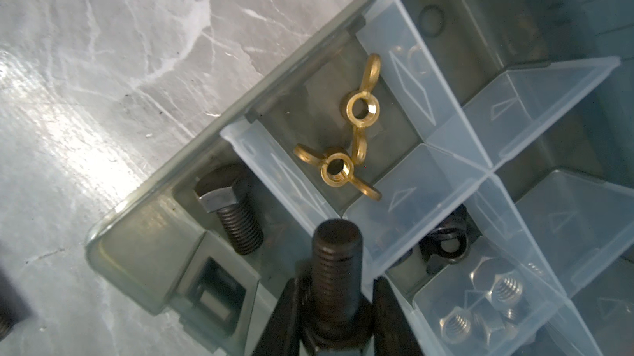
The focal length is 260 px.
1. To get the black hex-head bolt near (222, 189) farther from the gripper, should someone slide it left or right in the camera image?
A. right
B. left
B
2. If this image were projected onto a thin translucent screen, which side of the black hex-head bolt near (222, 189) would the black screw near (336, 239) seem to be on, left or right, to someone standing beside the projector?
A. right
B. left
A
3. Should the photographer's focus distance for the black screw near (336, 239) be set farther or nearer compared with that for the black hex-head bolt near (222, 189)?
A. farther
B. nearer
B
